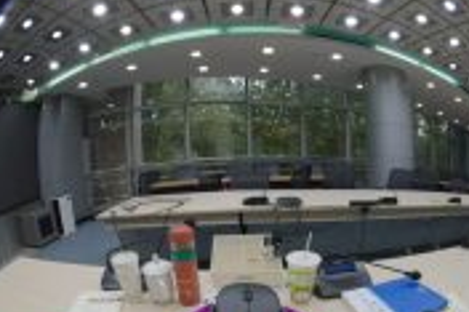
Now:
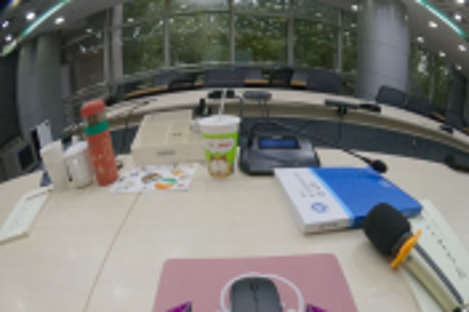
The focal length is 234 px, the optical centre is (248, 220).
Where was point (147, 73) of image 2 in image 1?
[168, 163]
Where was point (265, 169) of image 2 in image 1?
[334, 292]
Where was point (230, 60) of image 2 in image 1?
[247, 153]
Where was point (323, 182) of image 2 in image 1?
[380, 299]
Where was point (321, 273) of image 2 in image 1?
out of view
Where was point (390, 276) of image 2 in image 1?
out of view
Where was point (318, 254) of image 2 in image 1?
out of view
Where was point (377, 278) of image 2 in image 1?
out of view
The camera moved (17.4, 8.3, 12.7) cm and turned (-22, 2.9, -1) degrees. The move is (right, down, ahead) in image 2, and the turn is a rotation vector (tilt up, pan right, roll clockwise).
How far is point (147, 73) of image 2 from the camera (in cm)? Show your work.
Same point in image 1: (168, 163)
Lens distortion: too large to triangulate
Depth ≈ 392.8 cm
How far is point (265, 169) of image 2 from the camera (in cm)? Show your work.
Same point in image 1: (334, 292)
Lens distortion: too large to triangulate
Depth ≈ 53.5 cm
